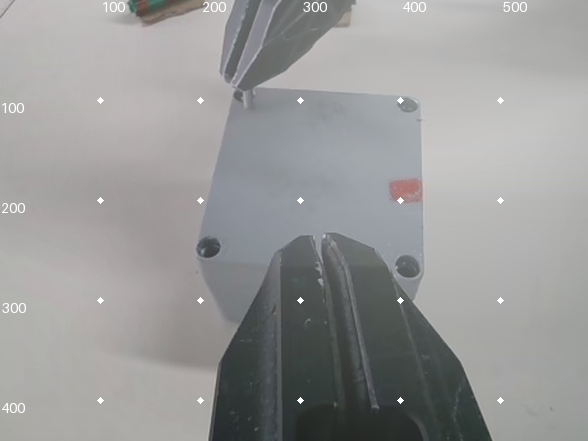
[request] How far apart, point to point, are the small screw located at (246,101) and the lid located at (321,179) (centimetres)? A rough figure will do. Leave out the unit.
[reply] 4
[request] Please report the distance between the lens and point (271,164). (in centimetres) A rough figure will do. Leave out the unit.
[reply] 17
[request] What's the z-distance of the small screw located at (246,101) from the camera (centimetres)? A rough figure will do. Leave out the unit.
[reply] 18
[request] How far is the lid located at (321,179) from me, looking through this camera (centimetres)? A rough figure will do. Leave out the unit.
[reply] 16
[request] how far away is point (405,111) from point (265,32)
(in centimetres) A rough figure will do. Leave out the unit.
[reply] 6
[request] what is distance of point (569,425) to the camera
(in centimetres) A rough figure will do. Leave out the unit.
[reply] 18
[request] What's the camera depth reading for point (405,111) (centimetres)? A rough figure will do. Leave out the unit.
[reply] 18
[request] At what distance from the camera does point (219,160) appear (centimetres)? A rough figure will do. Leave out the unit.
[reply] 17
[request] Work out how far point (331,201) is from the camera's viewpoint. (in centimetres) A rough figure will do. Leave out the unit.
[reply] 16
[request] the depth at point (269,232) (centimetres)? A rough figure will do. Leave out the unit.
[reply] 16
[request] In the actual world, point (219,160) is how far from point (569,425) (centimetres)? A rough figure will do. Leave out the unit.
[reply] 15
